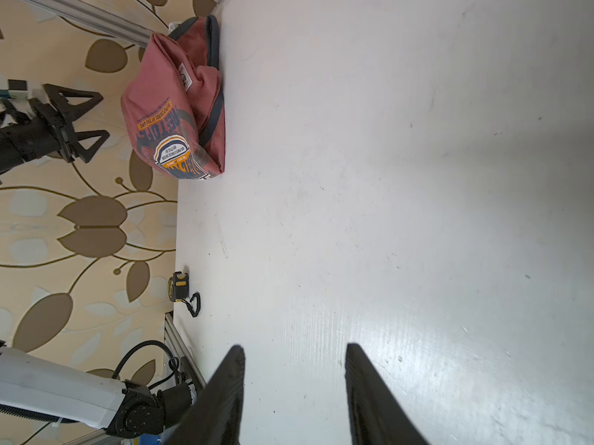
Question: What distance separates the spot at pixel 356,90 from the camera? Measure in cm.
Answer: About 21.6cm from the camera.

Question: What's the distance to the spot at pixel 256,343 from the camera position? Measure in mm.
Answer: It's roughly 351mm from the lens.

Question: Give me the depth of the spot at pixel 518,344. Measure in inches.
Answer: The depth is 5.4in.

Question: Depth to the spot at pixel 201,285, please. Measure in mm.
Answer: The depth is 531mm.

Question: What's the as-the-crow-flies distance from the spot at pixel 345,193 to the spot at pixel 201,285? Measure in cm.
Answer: 42.1cm or so.

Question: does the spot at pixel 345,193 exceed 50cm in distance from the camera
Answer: no

